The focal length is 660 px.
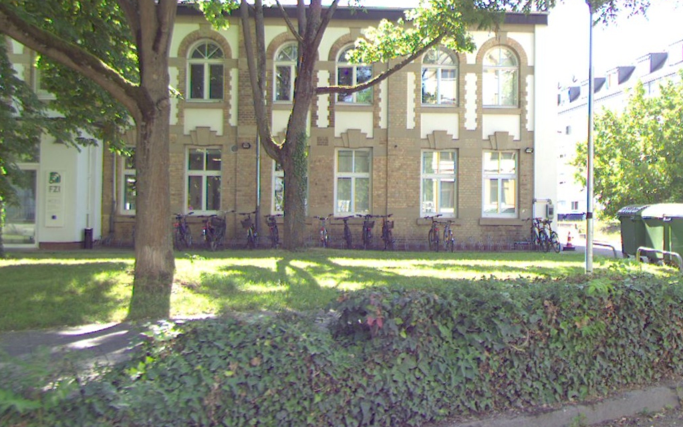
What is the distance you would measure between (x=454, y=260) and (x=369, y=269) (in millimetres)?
2498

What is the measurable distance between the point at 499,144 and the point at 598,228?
50.7 feet

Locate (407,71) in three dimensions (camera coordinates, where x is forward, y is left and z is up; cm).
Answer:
(2200, -223, 459)

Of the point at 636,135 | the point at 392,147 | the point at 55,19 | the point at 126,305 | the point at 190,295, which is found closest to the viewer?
the point at 126,305

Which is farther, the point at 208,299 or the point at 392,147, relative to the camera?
the point at 392,147

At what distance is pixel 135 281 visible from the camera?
8884mm

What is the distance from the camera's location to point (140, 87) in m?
9.12

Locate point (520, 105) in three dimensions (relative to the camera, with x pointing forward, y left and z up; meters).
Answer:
(22.02, -6.14, 3.52)

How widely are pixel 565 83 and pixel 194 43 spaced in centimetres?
6085

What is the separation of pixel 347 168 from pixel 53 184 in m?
9.00

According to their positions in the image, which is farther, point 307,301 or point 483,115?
point 483,115

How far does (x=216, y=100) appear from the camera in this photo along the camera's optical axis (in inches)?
868

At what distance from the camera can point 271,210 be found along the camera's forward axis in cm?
2232

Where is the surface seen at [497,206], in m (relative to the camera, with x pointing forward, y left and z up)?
(22.67, -5.47, 0.26)

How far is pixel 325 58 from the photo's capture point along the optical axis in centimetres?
2204

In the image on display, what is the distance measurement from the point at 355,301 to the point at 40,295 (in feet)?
12.5

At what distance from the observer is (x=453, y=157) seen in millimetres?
22281

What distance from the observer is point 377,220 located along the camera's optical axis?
22138 mm

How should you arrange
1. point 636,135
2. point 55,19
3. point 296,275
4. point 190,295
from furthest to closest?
point 636,135
point 55,19
point 296,275
point 190,295

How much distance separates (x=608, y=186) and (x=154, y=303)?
33.9 meters

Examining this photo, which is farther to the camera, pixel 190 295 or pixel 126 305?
pixel 190 295

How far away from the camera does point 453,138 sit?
22.0 meters

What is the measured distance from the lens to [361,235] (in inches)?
827
